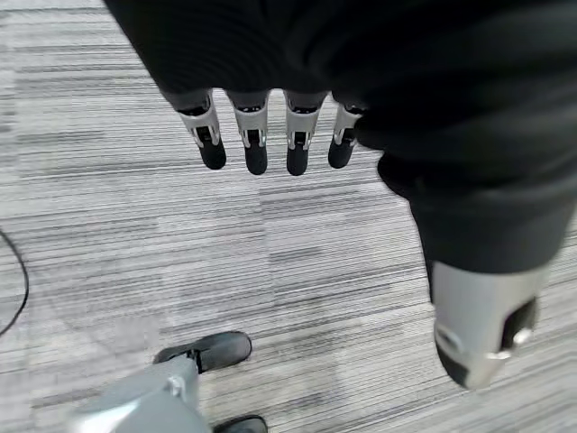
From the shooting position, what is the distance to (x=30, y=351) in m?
0.527

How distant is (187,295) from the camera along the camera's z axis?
1.972 ft

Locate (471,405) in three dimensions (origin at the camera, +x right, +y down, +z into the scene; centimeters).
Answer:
(45.2, 43.9, 72.0)

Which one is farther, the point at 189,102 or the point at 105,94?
the point at 105,94

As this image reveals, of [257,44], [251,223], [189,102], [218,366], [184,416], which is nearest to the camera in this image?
[257,44]

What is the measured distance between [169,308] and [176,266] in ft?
0.288

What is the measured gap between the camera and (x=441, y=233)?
2.51 inches

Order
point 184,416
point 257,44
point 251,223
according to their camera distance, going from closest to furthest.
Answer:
point 257,44 → point 184,416 → point 251,223

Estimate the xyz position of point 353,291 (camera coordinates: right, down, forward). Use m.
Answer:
(0.145, 0.143, 0.686)

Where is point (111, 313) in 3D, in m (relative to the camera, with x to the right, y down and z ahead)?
(-0.364, 0.160, 0.565)

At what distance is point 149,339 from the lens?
573 mm

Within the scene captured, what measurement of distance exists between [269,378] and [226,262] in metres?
0.268

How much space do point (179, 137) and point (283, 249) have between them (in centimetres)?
34.9

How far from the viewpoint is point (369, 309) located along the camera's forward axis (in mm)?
689

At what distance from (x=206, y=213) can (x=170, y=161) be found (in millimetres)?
139

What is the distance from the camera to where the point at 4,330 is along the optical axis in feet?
1.709

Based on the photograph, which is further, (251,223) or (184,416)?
(251,223)

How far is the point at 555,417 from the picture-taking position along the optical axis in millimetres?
775

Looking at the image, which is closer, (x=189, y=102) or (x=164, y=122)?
(x=189, y=102)

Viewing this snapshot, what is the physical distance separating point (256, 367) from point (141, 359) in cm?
23.0

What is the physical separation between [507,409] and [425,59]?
1009 mm

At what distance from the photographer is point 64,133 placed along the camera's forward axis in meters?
0.596

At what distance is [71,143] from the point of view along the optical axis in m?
0.596
